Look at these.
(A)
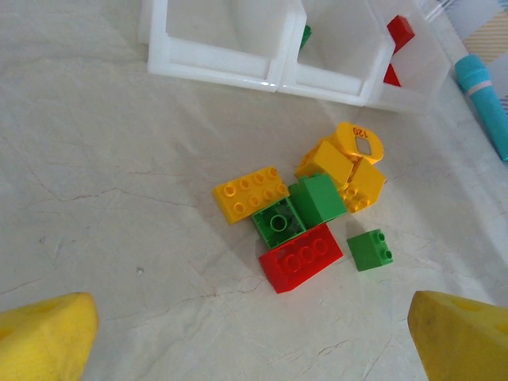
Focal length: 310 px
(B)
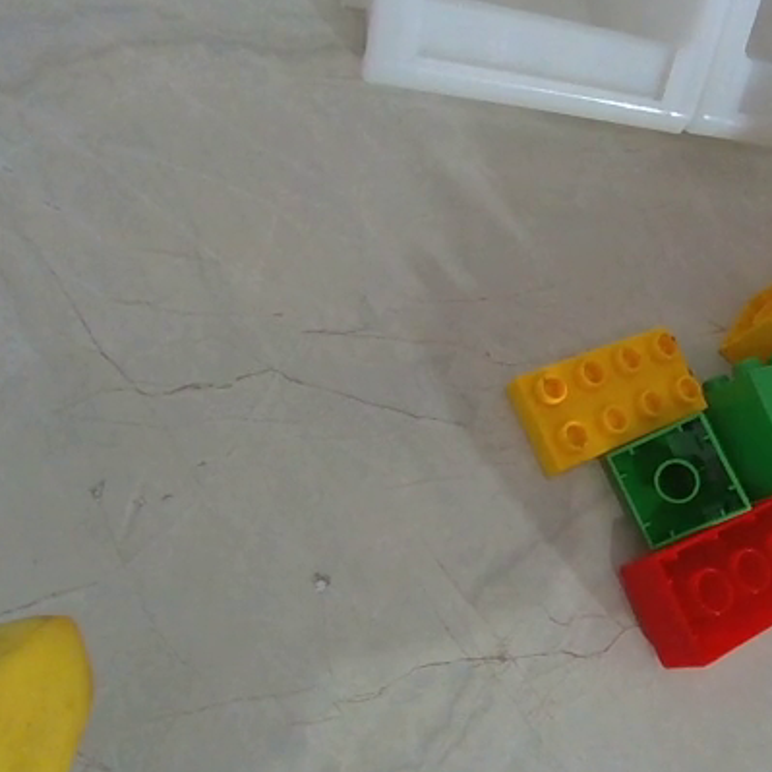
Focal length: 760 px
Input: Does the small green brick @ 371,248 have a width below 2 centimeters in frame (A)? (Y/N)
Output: N.
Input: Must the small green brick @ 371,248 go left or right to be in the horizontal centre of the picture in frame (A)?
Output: left
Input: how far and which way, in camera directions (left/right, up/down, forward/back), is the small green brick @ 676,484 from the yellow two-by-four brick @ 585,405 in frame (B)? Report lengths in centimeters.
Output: right: 2.7, down: 2.4 and back: 0.5
